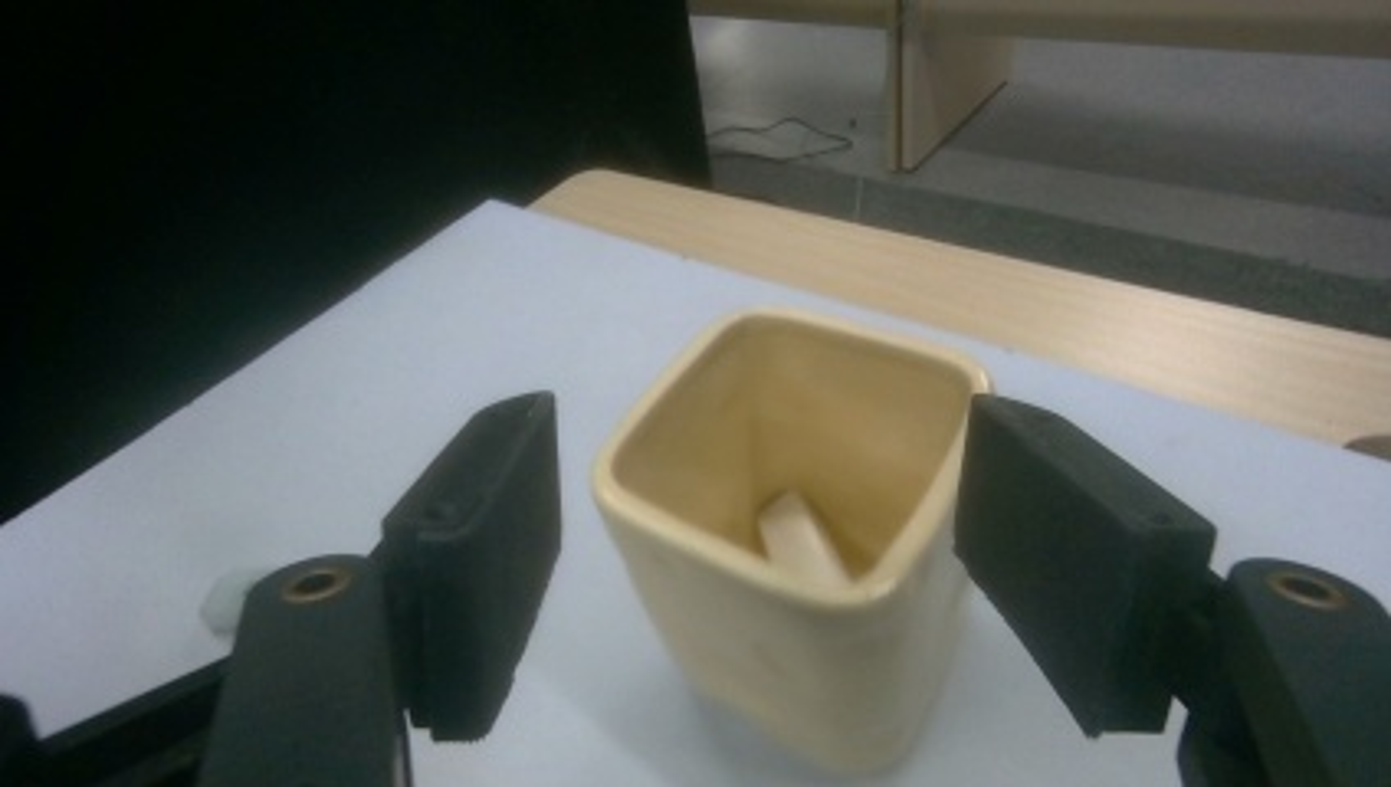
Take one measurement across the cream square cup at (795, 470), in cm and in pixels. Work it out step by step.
Real span ≈ 12.0 cm
Edges: (736, 708), (832, 323)
Span in the image = √((832 - 736)² + (708 - 323)²) = 397 px
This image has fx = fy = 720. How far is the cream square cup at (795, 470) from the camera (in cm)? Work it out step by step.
Depth = focal length · real span / span in the image = 720 · 12.0 / 397 = 21.8 cm
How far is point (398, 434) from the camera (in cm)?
37.4
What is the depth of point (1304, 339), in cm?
33.6
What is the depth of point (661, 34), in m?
1.22
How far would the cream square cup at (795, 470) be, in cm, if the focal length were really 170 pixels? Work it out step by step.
Depth = focal length · real span / span in the image = 170 · 12.0 / 397 = 5.1 cm
